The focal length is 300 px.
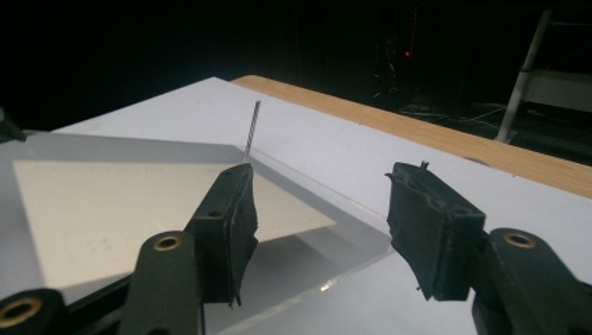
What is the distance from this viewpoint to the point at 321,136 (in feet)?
1.40

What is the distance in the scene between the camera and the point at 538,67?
1.33 metres

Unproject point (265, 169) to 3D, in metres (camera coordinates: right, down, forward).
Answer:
(-0.036, 0.003, 0.368)

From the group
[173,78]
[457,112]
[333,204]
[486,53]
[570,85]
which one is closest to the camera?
[333,204]

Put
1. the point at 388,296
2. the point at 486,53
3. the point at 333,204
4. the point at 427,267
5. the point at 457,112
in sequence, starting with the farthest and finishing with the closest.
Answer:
1. the point at 457,112
2. the point at 486,53
3. the point at 333,204
4. the point at 388,296
5. the point at 427,267

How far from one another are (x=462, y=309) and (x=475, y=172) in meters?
0.18

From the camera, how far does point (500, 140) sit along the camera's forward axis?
1503 mm

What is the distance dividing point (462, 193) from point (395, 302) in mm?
151

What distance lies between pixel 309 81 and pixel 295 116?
118.1 cm

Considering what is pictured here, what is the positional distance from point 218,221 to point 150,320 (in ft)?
0.09

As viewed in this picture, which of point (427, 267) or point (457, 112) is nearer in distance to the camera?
point (427, 267)

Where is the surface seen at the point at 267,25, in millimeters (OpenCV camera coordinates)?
(-120, -607, 1299)

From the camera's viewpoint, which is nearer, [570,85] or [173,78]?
[173,78]

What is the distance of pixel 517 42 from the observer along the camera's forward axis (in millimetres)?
1353

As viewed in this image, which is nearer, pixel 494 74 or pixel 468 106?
pixel 494 74

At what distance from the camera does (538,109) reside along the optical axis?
1.71 meters

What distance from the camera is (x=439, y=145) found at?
421mm

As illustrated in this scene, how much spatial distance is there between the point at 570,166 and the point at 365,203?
0.27 metres

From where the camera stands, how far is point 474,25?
55.80 inches

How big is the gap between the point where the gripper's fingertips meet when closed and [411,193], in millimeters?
36

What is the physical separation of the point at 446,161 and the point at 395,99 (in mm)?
1592

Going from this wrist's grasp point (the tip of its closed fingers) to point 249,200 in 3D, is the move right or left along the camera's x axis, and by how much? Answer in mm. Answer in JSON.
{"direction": "left", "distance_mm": 23}

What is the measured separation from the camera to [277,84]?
66.5cm

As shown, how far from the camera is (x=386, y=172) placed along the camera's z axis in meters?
0.35

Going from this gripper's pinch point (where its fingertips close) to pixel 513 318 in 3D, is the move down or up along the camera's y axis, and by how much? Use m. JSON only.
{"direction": "down", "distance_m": 0.019}

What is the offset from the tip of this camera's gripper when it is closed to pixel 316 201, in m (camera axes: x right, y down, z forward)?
(0.013, 0.029, 0.201)

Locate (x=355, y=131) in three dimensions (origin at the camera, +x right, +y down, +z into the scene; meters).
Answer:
(0.085, -0.050, 0.430)
